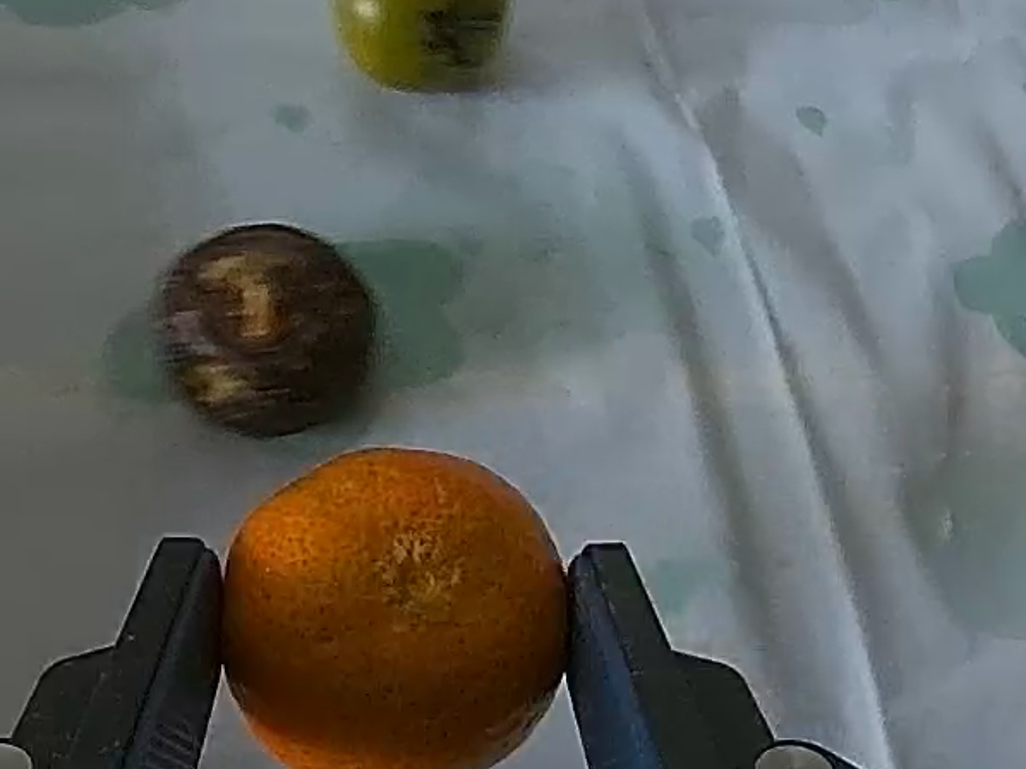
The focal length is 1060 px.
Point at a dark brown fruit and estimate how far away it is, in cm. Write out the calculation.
Location: (268, 330)
Endpoints: (160, 349), (376, 311)
Apparent size = sqrt((376 - 160)^2 + (349 - 311)^2) = 219 px
Actual size ≈ 3.9 cm
Distance from the camera = focal length * actual size / apparent size = 1060 * 3.9 / 219 = 18.9 cm
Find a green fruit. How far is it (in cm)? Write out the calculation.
Location: (422, 9)
Endpoints: (331, 11), (508, 11)
Apparent size = 508 - 331 = 177 px
Actual size ≈ 3.7 cm
Distance from the camera = focal length * actual size / apparent size = 1060 * 3.7 / 177 = 22.2 cm
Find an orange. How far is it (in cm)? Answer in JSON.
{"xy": [393, 618], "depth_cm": 10.6}
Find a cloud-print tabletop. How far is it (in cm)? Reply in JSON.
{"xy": [899, 95], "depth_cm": 24.3}
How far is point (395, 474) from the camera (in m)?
0.117
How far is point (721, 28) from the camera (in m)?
0.250
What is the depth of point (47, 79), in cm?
23.2
